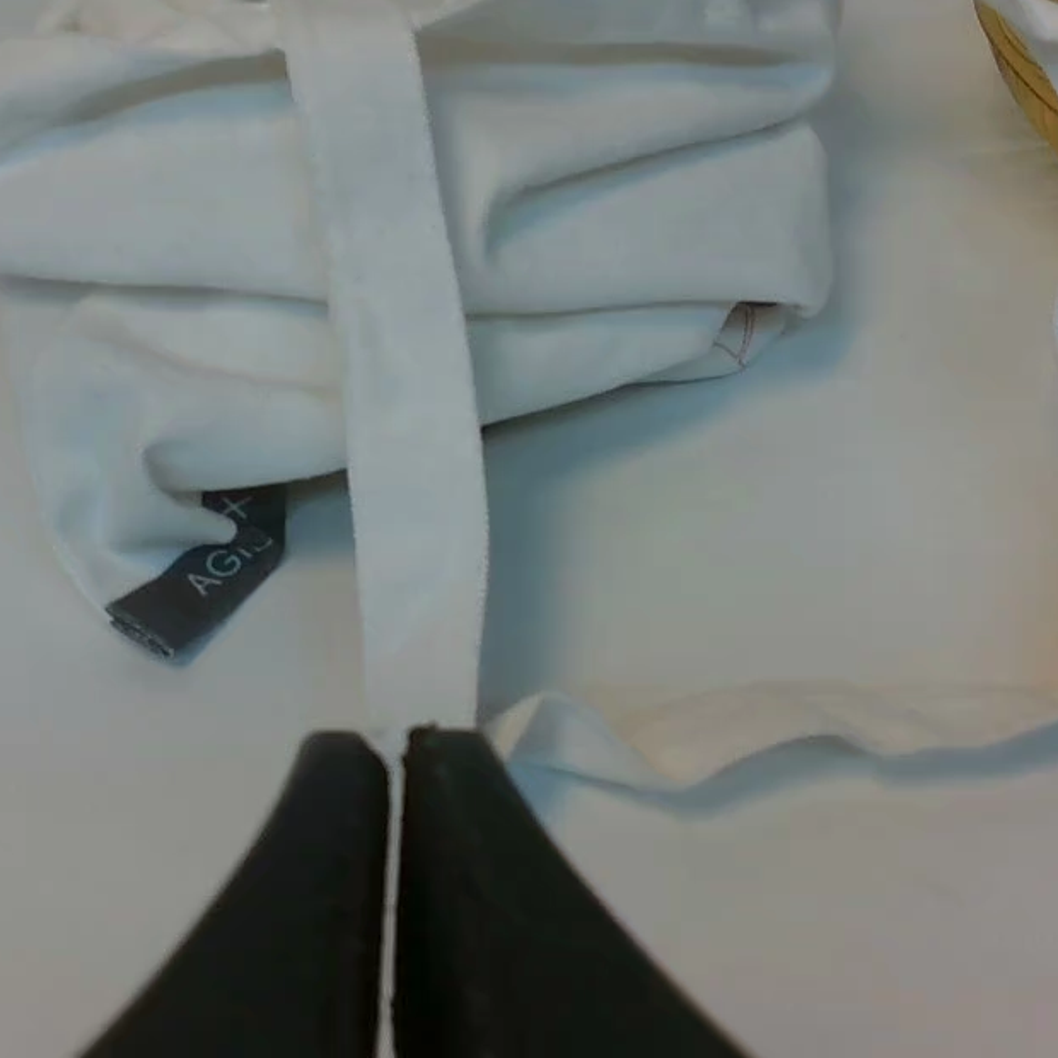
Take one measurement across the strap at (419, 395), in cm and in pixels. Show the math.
True size ≈ 2.4 cm
Endpoints: (344, 405), (474, 389)
Size in pixels = √((474 - 344)² + (405 - 389)²) = 131 px
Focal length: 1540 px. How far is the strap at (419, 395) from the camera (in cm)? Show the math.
Distance from the camera = focal length · true size / size in pixels = 1540 · 2.4 / 131 = 28.2 cm
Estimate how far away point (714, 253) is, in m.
0.32
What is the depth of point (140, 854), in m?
0.28
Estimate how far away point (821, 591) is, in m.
0.30
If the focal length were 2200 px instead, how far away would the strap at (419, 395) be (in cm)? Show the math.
Distance from the camera = focal length · true size / size in pixels = 2200 · 2.4 / 131 = 40.3 cm
